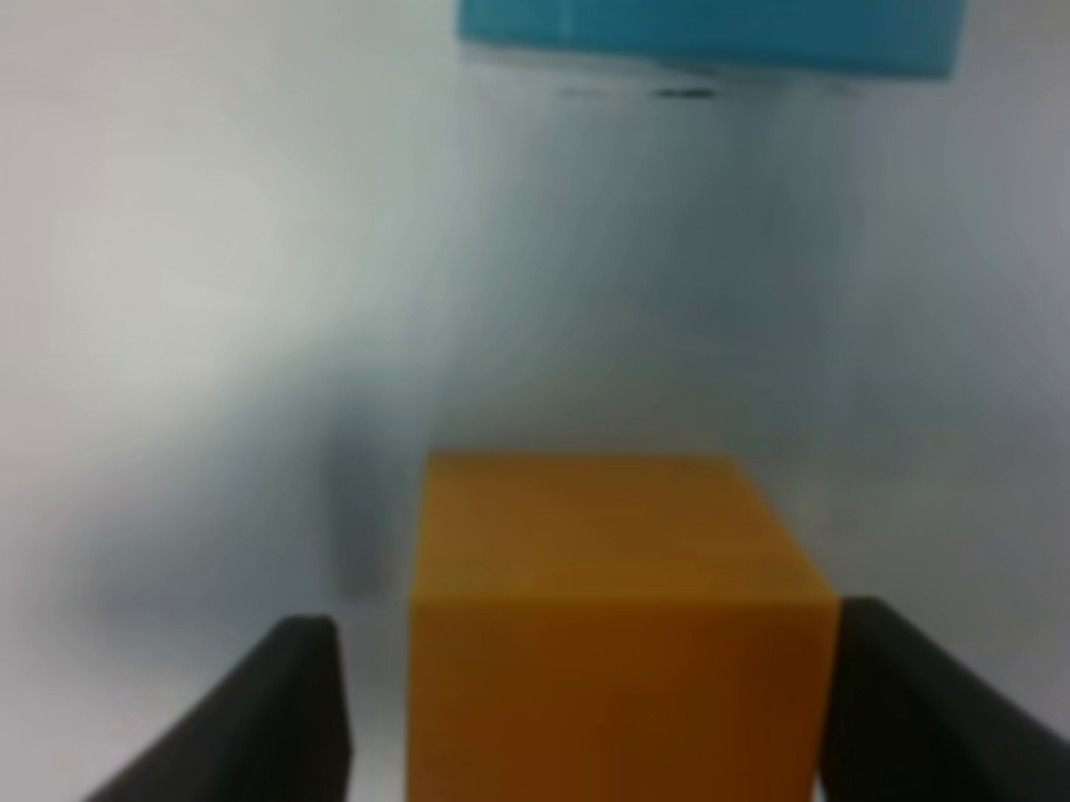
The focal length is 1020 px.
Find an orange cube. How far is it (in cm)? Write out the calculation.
Pixel: (616, 619)
Edge pixels: (410, 628), (836, 628)
Apparent size = 836 - 410 = 426 px
True size ~ 3.9 cm
Distance from the camera = focal length * true size / apparent size = 1020 * 3.9 / 426 = 9.3 cm
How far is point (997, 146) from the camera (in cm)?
12.3
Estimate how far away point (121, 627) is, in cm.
12.8
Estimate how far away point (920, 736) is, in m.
0.092
